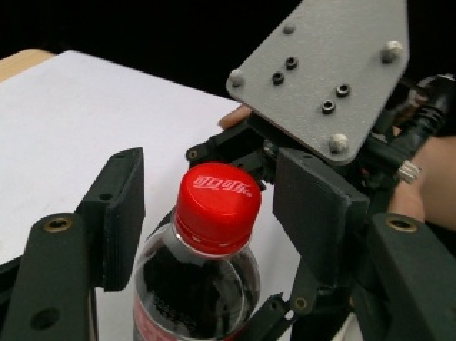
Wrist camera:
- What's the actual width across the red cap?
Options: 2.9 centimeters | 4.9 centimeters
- 2.9 centimeters
